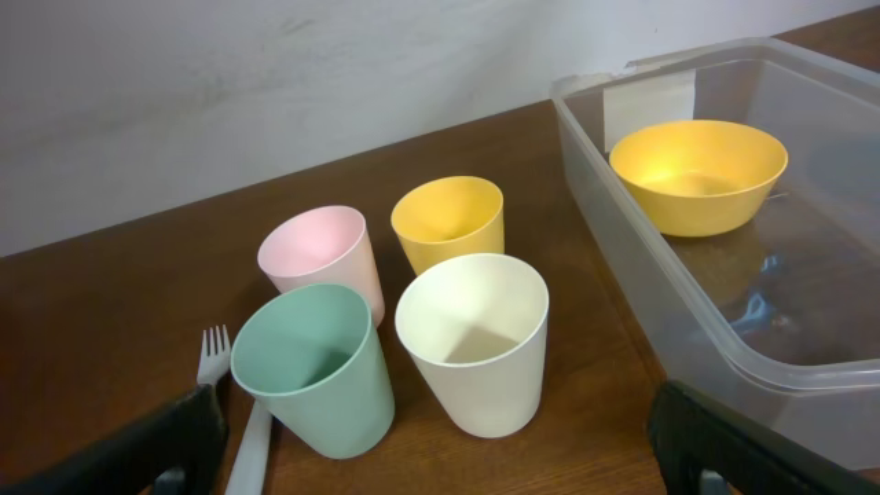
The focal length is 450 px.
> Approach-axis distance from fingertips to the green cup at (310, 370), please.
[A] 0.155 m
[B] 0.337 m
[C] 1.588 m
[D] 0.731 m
A
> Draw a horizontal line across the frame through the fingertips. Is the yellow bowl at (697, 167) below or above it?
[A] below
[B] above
B
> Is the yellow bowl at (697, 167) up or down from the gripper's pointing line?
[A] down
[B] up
A
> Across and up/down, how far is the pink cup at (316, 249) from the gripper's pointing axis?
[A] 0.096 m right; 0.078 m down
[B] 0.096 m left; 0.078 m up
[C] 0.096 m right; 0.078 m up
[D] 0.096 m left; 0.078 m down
D
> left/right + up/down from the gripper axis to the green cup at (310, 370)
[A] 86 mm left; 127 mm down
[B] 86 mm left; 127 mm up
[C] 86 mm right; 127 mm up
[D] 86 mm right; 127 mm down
A
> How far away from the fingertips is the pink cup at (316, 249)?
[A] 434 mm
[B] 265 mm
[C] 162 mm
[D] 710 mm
B
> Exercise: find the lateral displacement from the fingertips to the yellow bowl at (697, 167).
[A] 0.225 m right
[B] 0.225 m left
A
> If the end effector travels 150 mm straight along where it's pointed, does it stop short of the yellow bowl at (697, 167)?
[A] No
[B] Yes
B
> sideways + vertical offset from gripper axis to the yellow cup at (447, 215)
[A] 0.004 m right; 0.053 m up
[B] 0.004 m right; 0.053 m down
B
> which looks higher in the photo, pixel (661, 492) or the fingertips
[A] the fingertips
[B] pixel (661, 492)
A
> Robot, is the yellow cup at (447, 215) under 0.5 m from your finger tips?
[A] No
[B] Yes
B
